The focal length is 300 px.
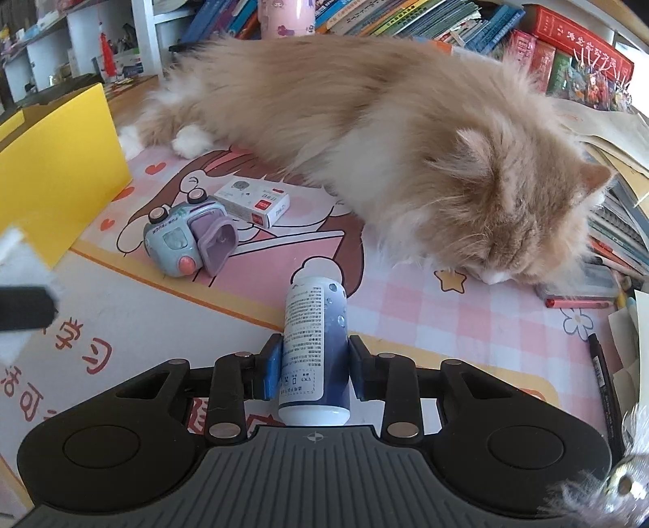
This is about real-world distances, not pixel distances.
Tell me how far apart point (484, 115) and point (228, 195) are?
0.193 m

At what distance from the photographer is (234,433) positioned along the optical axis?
5.5 centimetres

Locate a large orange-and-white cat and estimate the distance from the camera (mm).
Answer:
(385,134), 192 mm

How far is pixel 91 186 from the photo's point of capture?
22.0 cm

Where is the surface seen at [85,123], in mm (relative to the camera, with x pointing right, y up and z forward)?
(-199, 127, 186)

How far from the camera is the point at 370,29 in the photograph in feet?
1.175

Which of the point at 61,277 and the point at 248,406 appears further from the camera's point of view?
the point at 61,277

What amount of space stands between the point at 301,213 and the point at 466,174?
0.132 metres

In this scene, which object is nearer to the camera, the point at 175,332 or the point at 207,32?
the point at 175,332

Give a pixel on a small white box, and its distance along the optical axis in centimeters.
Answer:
(254, 201), 22.3 centimeters

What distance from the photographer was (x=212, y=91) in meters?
0.264

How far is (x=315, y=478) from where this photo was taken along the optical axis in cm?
4.4

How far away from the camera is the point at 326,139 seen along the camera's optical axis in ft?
0.805

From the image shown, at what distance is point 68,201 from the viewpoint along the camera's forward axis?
0.651ft

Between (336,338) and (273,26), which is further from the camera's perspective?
(273,26)

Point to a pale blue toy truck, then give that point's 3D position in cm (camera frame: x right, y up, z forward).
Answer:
(187,240), at (-7.6, 1.8, 17.3)

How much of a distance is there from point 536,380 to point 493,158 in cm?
14.1

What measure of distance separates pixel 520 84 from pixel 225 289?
264 mm

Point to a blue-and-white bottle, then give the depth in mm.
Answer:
(314, 345), 120 mm

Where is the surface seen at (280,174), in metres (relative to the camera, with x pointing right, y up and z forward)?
(-0.030, 0.089, 0.272)

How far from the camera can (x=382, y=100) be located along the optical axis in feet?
0.661

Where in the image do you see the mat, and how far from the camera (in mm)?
(467, 325), 176 mm
